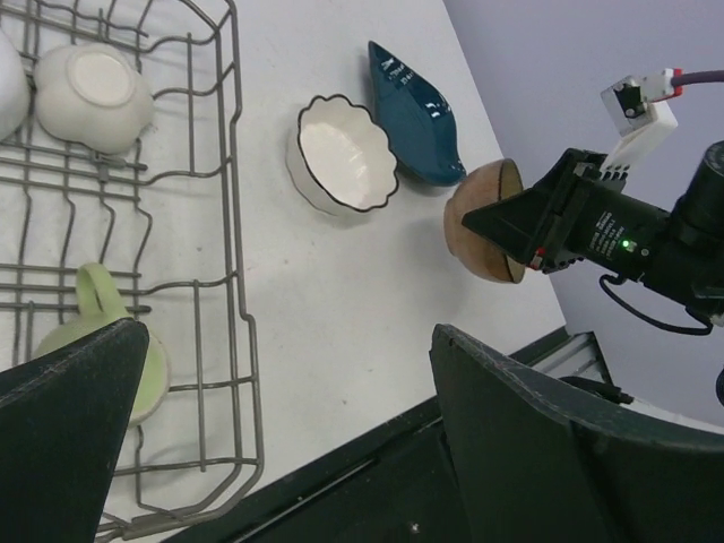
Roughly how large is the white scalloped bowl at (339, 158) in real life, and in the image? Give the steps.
Real size ≈ 13.8 cm
Opposite edges: (316, 96), (360, 212)
Size in the image = √((360 - 316)² + (212 - 96)²) = 124 px
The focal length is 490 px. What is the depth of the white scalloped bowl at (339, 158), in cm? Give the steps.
Distance = focal length × real size / size in the image = 490 × 13.8 / 124 = 54.5 cm
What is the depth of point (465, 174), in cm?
67.2
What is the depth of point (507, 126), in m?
0.827
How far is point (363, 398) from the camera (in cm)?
51.7
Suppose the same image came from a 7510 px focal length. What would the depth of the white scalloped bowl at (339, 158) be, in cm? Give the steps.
Distance = focal length × real size / size in the image = 7510 × 13.8 / 124 = 835.8 cm
